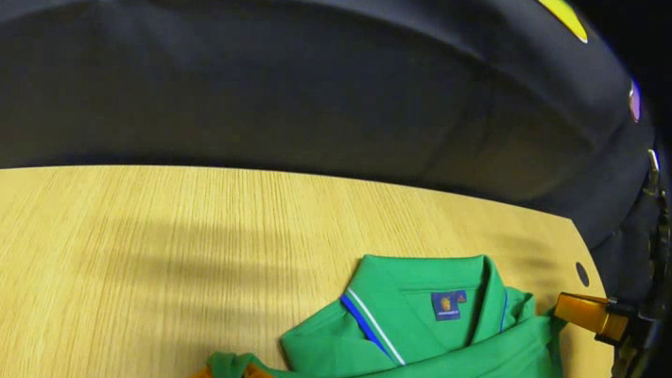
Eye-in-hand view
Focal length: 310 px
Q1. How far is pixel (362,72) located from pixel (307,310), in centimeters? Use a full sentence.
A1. The distance separating pixel (362,72) and pixel (307,310) is roughly 20.4cm.

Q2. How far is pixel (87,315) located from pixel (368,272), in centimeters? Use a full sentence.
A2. The distance separating pixel (87,315) and pixel (368,272) is roughly 18.7cm.

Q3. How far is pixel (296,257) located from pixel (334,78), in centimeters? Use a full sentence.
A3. The distance separating pixel (296,257) and pixel (334,78) is roughly 15.8cm.

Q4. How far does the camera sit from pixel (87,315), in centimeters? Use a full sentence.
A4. Seen from the camera, pixel (87,315) lies at a depth of 11.2cm.

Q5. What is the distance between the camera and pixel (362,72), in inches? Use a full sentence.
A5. From where the picture was taken, pixel (362,72) is about 9.1in away.

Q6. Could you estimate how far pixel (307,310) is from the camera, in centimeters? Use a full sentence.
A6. The distance between the lens and pixel (307,310) is 17.1cm.

